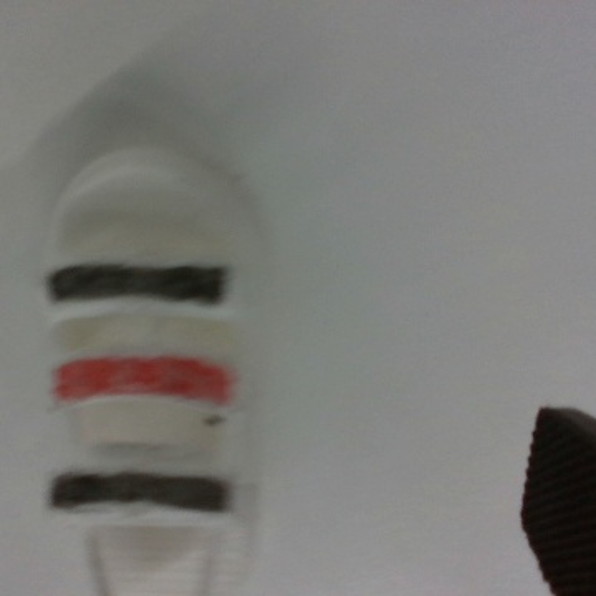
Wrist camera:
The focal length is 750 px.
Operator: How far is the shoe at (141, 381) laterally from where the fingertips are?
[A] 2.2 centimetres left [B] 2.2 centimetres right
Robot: A
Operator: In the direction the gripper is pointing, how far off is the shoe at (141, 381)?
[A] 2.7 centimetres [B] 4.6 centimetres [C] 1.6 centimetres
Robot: B
